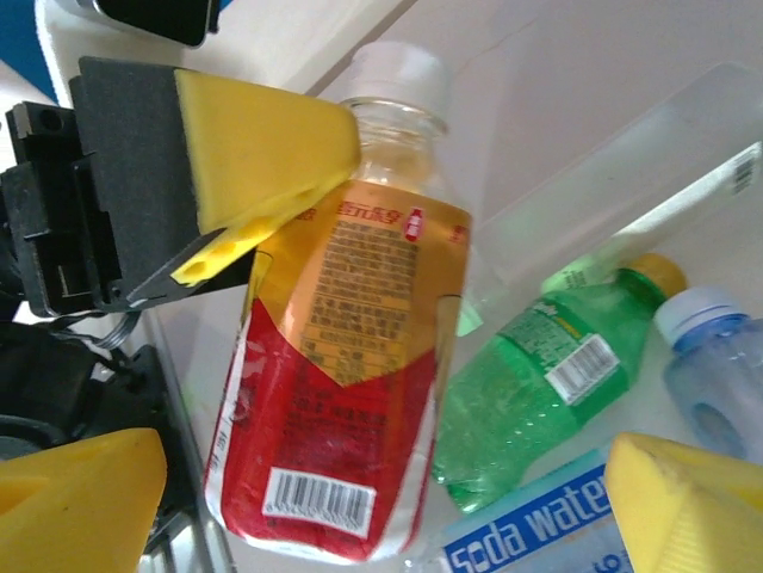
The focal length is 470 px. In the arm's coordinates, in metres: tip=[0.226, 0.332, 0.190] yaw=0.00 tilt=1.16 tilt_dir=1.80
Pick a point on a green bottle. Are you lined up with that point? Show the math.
Green bottle: pixel (537, 382)
Where the gripper would land if lowered straight down: (409, 467)
Offset right in the picture ~ 0.014 m
Offset up in the picture ~ 0.060 m
Picture right, in the arm's axes = (cos(yaw), sin(yaw)) = (cos(0.00), sin(0.00)) = (1.000, 0.000)
Picture up, in the arm's axes = (-sin(yaw), cos(yaw)) = (0.000, 1.000)
Move = offset right * picture right + offset up * picture up = 0.014 * (1.000, 0.000) + 0.060 * (0.000, 1.000) = (0.014, 0.060) m
Target = tip + move = (0.226, 0.332) + (0.014, 0.060) = (0.240, 0.392) m
Distance to move = sqrt(0.014**2 + 0.060**2) = 0.062 m
Lined up (within 0.02 m)? 0.062 >= 0.02, so no
